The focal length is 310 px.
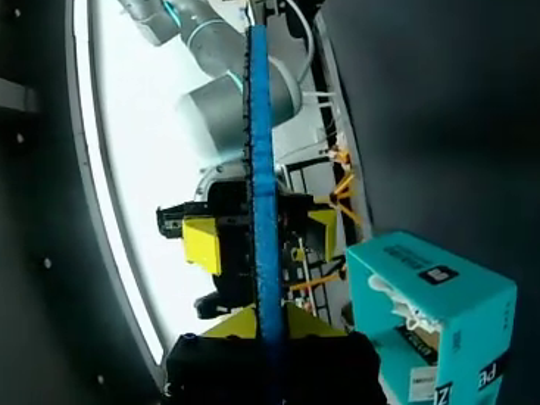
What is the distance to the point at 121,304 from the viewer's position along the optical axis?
2.906m

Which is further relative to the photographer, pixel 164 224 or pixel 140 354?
pixel 140 354

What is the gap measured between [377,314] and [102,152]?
3003mm

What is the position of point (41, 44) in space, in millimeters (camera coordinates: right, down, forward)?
(-2506, -1666, 2377)

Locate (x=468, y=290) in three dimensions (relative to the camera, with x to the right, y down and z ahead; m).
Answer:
(0.294, 0.136, 0.382)

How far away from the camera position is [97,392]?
104.36 inches

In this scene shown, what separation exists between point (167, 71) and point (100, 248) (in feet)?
6.388

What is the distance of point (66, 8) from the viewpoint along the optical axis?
2.351 m

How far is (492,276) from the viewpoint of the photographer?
39.3 centimetres

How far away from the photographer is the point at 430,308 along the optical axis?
1.237 ft

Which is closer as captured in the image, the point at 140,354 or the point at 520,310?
the point at 520,310

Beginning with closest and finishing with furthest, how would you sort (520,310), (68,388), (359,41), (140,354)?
(520,310) < (359,41) < (68,388) < (140,354)

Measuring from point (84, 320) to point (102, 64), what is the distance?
9.372 feet

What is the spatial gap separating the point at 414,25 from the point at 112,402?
4.241 m

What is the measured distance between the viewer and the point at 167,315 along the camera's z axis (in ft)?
11.149

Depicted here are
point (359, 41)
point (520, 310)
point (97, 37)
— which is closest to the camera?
point (520, 310)

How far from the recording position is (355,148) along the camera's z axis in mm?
904

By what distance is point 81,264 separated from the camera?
283.7 centimetres

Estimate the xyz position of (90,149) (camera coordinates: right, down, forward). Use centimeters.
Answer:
(-181.3, -51.1, 273.1)

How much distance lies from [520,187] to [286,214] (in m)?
0.334

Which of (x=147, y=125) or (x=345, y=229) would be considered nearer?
(x=147, y=125)

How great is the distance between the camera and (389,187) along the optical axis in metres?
0.746

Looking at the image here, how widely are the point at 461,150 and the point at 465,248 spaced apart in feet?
0.577
